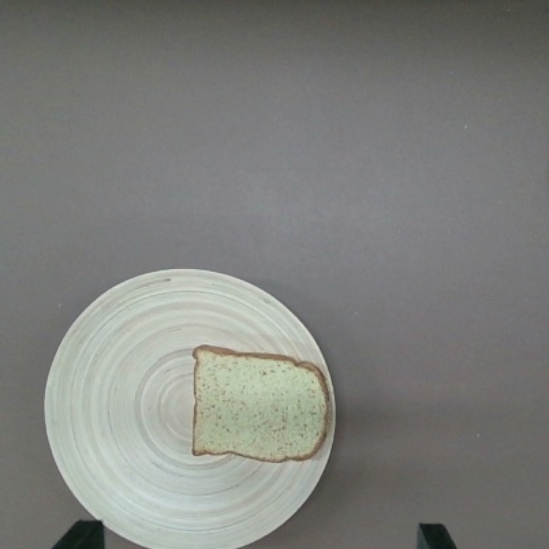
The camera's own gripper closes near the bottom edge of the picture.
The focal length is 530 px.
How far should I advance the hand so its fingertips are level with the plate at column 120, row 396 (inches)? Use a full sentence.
The forward offset of the plate at column 120, row 396 from the gripper's fingertips along the gripper's axis is 15.7 inches.
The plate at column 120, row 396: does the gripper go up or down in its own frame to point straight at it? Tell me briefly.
The gripper should go down.
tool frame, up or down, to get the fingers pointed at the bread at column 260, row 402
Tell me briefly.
You'd move down.
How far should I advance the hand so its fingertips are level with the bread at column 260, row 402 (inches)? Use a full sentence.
The forward offset of the bread at column 260, row 402 from the gripper's fingertips along the gripper's axis is 14.5 inches.
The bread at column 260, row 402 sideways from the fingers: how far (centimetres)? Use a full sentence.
The left/right displacement of the bread at column 260, row 402 relative to the tool tip is 2.7 centimetres to the left.
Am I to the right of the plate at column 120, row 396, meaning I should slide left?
yes
